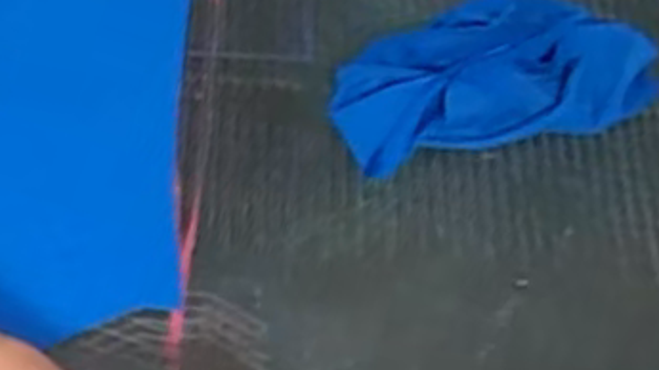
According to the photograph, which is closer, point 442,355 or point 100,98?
point 442,355

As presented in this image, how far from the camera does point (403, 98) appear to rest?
0.750 meters

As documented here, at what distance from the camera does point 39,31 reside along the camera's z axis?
2.619 ft

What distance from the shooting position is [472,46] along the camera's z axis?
77.3 centimetres

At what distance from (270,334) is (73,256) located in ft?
0.439

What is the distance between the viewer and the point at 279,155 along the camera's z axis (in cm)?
74.8

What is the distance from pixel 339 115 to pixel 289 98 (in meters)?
0.035

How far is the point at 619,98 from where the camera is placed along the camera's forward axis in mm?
774

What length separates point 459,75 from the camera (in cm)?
75.5

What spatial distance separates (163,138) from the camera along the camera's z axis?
0.750m

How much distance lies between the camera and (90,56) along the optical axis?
788mm

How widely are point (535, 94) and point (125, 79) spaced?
251mm

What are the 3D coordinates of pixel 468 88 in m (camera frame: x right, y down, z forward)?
(0.083, -0.057, 0.755)

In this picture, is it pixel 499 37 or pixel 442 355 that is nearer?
pixel 442 355

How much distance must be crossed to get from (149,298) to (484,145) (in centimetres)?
22.0

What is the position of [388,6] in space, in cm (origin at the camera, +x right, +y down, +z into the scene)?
(3.8, -11.6, 82.4)

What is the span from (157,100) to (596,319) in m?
0.289

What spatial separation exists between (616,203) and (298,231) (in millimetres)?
185

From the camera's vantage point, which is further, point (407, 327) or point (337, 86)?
point (337, 86)

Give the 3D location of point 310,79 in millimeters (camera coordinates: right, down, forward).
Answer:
(-12, -65, 769)

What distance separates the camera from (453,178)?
747 mm
